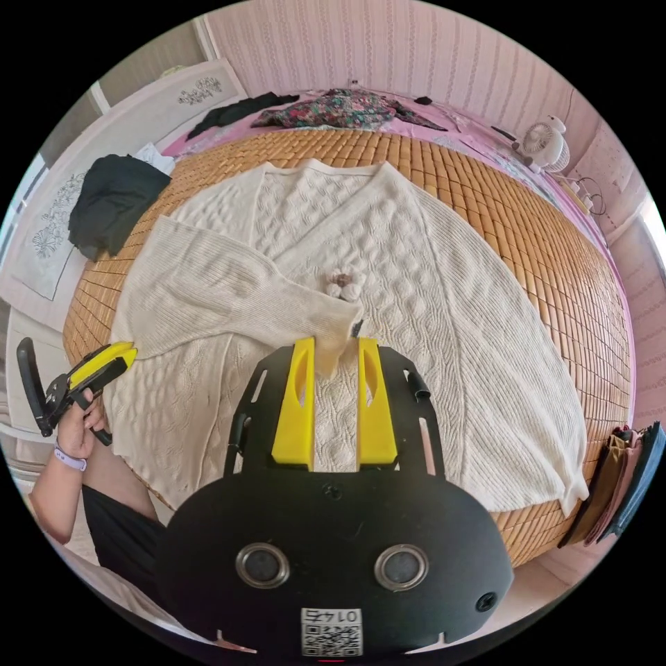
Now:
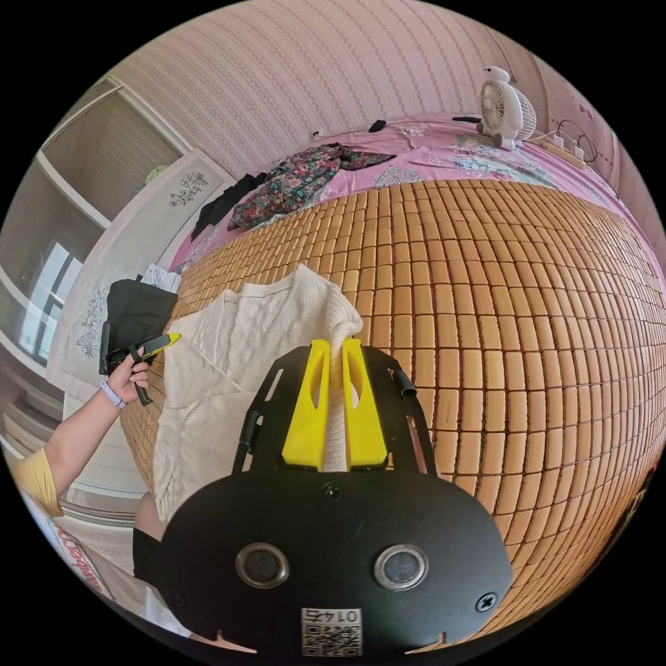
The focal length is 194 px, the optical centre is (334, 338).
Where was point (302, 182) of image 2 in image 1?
[365, 110]
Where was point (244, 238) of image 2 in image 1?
[282, 133]
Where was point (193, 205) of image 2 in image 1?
[200, 106]
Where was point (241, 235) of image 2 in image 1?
[276, 131]
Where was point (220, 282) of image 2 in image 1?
[251, 161]
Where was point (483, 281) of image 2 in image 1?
[518, 234]
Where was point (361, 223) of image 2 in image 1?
[430, 160]
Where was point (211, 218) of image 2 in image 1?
[221, 120]
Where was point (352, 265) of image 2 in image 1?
[429, 183]
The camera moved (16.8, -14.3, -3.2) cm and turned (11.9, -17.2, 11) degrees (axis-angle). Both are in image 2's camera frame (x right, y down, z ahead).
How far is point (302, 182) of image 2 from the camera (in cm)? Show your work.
In image 1: (365, 110)
Lens distortion: too large to triangulate
Estimated depth ≈ 44.9 cm
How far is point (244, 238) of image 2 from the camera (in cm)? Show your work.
In image 1: (282, 133)
Lens distortion: too large to triangulate
Estimated depth ≈ 53.6 cm
